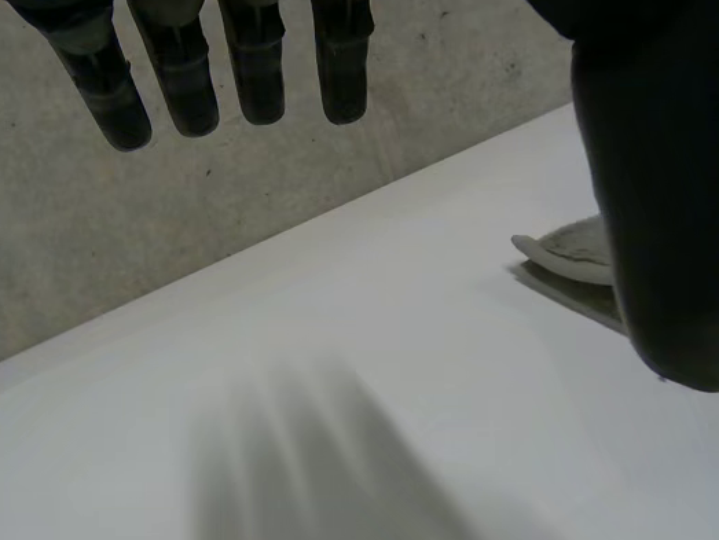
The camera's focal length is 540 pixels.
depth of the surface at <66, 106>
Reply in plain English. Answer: Looking through the camera, the surface at <66, 106> is about 58.2 centimetres away.
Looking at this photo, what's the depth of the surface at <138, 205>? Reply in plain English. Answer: From the lens, the surface at <138, 205> is about 63.9 centimetres away.
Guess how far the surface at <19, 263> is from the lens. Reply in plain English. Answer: The surface at <19, 263> lies at roughly 60.4 centimetres from the camera.
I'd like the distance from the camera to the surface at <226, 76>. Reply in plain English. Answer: From the viewpoint of this photo, the surface at <226, 76> is 63.5 centimetres away.
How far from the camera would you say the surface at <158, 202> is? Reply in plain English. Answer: Along the camera's viewing axis, the surface at <158, 202> is 64.8 centimetres out.
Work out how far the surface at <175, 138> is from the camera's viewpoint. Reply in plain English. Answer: From where the picture was taken, the surface at <175, 138> is about 63.5 centimetres away.
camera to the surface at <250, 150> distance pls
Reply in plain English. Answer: Measured from the camera, the surface at <250, 150> is 67.6 centimetres away.
